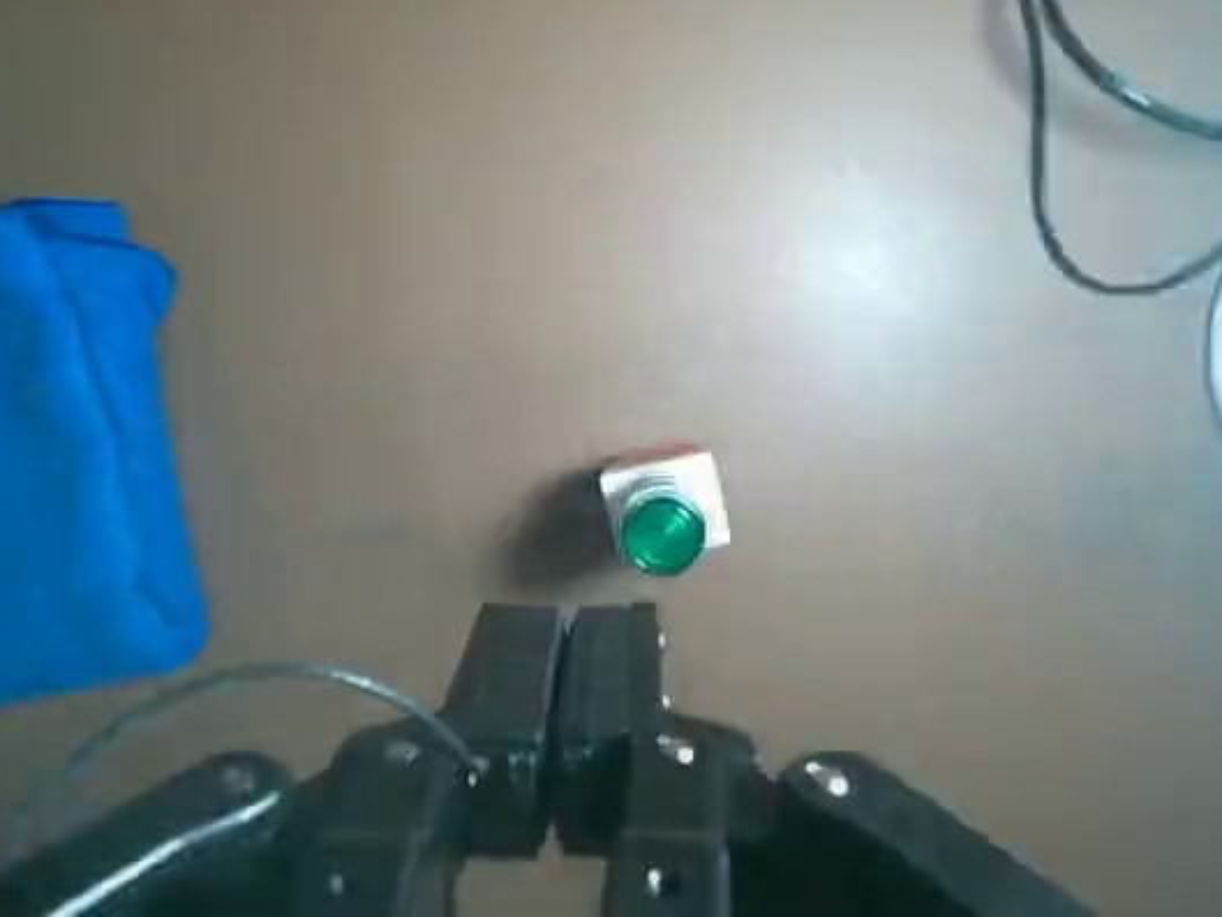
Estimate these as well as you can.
Input: If this image were split down the middle into two tiles, which tile would hold the blue cloth at (35, 557), left or right?
Output: left
Input: Should a rope on the blue cloth at (35, 557) be pulled rightwards to centre it in the frame?
Output: yes
